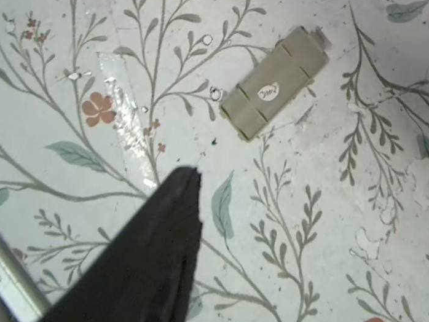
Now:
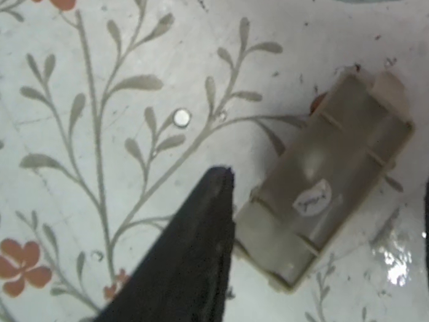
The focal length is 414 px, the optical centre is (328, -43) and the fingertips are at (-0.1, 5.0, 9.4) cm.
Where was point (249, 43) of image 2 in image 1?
[249, 6]
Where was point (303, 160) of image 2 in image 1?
[267, 70]
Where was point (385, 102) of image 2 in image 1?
[314, 47]
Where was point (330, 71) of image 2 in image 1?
[288, 28]
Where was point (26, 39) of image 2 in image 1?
out of view
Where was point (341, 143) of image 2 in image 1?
[288, 64]
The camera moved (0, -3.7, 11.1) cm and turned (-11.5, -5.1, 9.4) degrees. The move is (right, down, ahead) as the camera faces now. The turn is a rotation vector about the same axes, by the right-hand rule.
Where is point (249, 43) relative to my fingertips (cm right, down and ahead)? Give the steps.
Same point in image 1: (249, 6)
Lens distortion: small
Corrected for the turn = (249, 6) rotated by (11.5, 5.1, -9.4) degrees = (289, -68)
Parallax in y = -68 - 43 = -111 px
Pixels from centre = -68 - (-43) = -25 px
Depth = (focal length * move down - pixels from centre * move ahead) / parallax = (414 * (-3.7) - (-25) * 11.1) / (-111) = (-1531.8 - (-277.5)) / (-111) = -1254.3 / (-111) = 11.3 cm
Right of the camera: about -2.2 cm
Down from the camera: about 2.2 cm
Offset = (right, down, depth) - fingertips = (-2.2, 2.2, 11.3) - (-0.1, 5.0, 9.4) = (-2.1, -2.8, 1.9) cm
Is that point where the fingertips would close? no
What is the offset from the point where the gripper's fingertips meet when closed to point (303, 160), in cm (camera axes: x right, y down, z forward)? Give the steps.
Same point in image 1: (267, 70)
Lens distortion: small
Corrected for the turn = (267, 70) rotated by (11.5, 5.1, -9.4) degrees = (317, -11)
Parallax in y = -11 - 160 = -171 px
Pixels from centre = -11 - (-43) = 32 px
Depth = (focal length * move down - pixels from centre * move ahead) / parallax = (414 * (-3.7) - 32 * 11.1) / (-171) = (-1531.8 - 355.2) / (-171) = -1887 / (-171) = 11.0 cm
Right of the camera: about -0.7 cm
Down from the camera: about 5.1 cm
Offset = (right, down, depth) - fingertips = (-0.7, 5.1, 11.0) - (-0.1, 5.0, 9.4) = (-0.6, 0.1, 1.6) cm
Is that point where the fingertips would close? maybe
